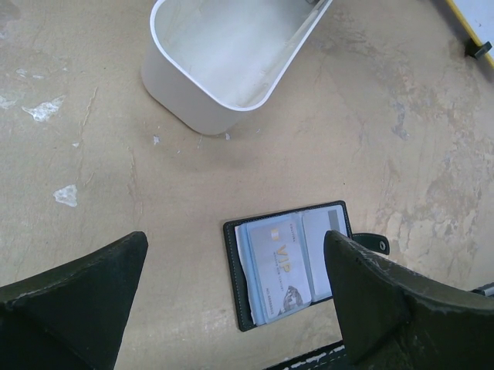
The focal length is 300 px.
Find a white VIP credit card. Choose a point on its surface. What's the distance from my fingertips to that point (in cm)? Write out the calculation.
Where the fingertips would meet: pixel (234, 238), depth ≈ 14.8 cm
White VIP credit card: pixel (275, 239), depth ≈ 29.7 cm
Ahead = object depth - fingertip depth = 29.7 - 14.8 = 14.9 cm
Right of the fingertips ≈ 3.2 cm
Down from the fingertips ≈ 2.6 cm
Total distance = sqrt(ahead^2 + right^2 + down^2) = sqrt(14.9^2 + 3.2^2 + 2.6^2) = 15.5 cm
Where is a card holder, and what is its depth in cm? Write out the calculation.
Location: (259, 306)
Edge pixels: (282, 211), (300, 309)
Span in the image = sqrt((300 - 282)^2 + (309 - 211)^2) = 100 px
Actual span ≈ 9.9 cm
Depth = focal length * actual span / span in the image = 300 * 9.9 / 100 = 29.7 cm
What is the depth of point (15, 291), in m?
0.075
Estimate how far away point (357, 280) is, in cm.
10.3
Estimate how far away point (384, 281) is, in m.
0.084
